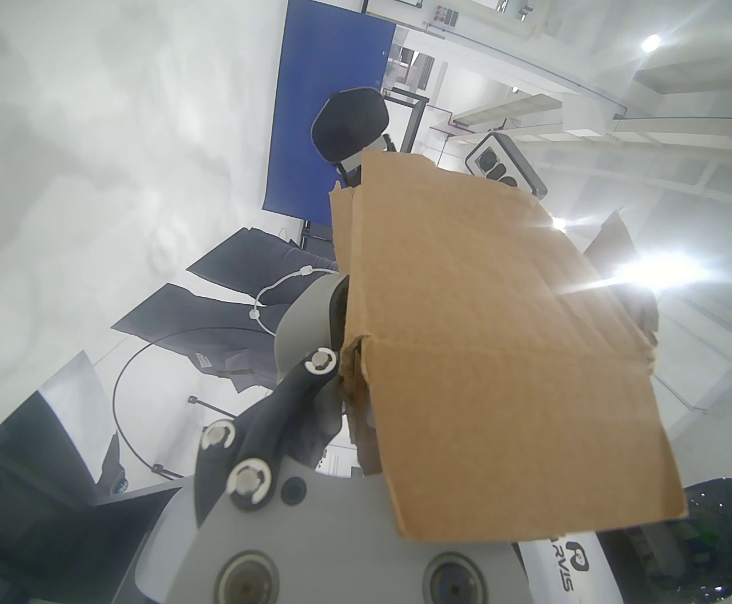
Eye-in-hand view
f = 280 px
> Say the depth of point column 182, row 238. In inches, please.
11.9 inches
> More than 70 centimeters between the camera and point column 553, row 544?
Nope
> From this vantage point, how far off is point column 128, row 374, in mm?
1261 millimeters
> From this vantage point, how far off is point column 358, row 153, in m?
0.211 meters
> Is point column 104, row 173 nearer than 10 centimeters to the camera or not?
Nope
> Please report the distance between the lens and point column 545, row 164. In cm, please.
605.5 centimeters
